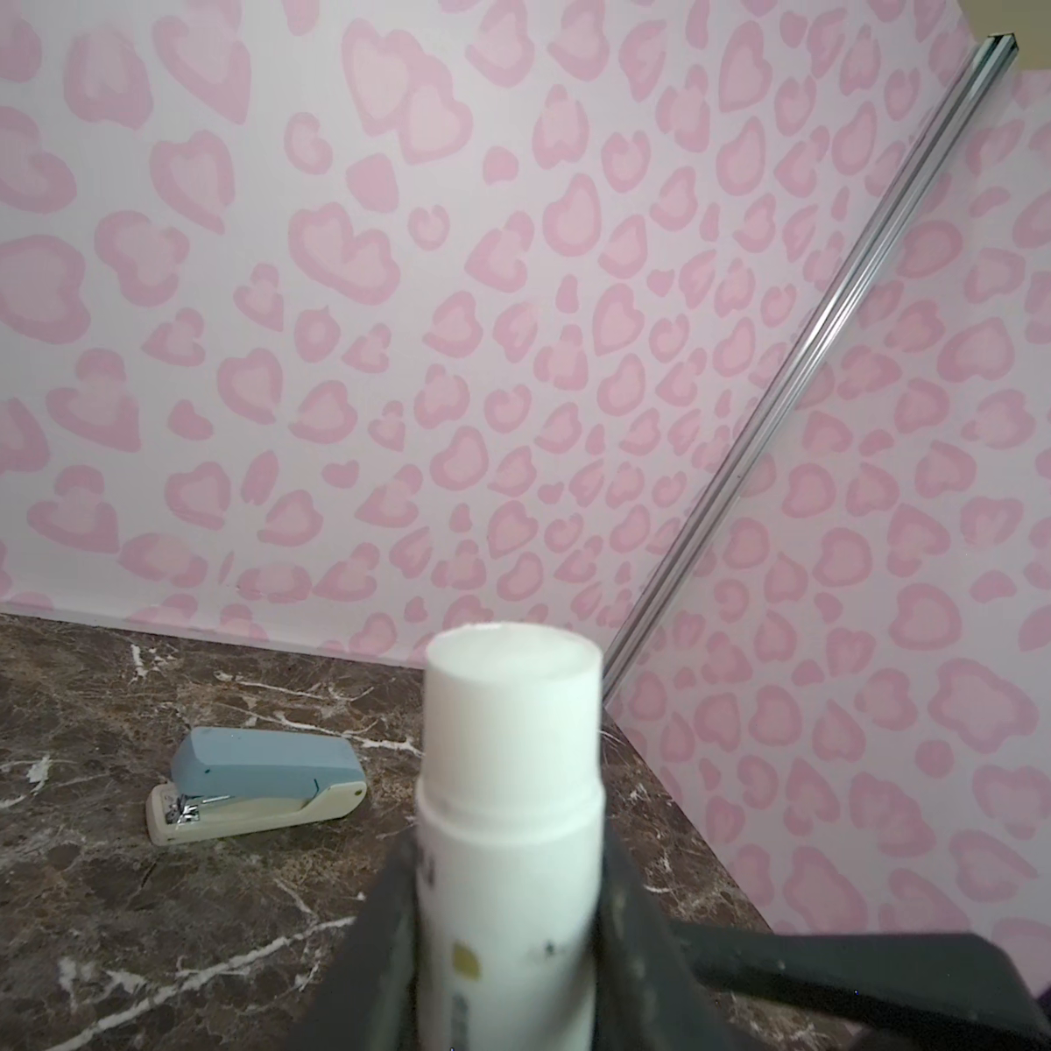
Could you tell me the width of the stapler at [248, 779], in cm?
7.5 cm

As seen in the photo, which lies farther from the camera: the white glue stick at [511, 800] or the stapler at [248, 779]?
the stapler

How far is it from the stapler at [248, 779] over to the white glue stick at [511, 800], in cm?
40.5 cm

